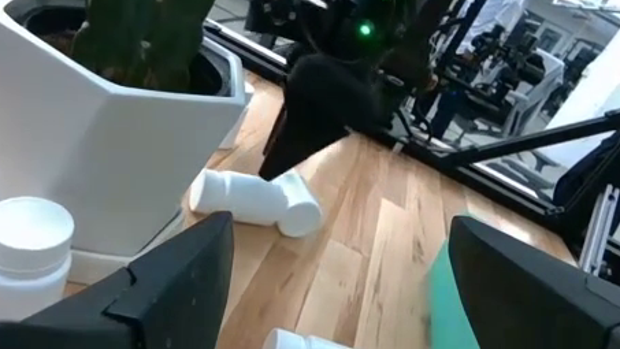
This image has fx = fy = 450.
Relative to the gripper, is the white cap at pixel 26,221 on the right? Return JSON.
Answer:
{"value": false}
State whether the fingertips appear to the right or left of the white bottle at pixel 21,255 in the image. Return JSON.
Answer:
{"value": "right"}
